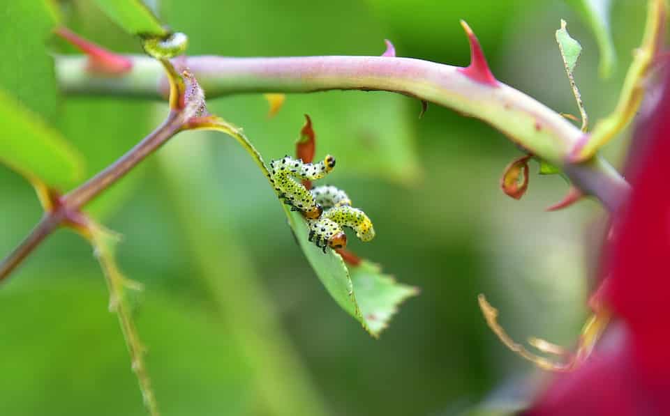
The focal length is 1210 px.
- What is the longest dimension of the chewed leaf seen at column 332, row 262? Measure in cm. Digits only.
= 3.4
- What's the range from the camera to the thorn on stem seen at column 477, row 60? Measure in cm. Digits only.
= 13.2
